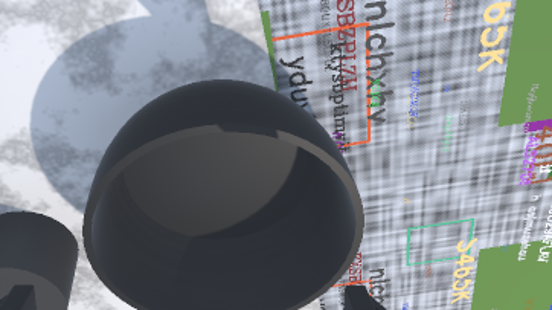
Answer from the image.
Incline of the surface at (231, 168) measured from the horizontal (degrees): 0
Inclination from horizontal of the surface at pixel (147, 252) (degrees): 77
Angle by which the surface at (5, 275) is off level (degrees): 1
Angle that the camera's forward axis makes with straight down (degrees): 38
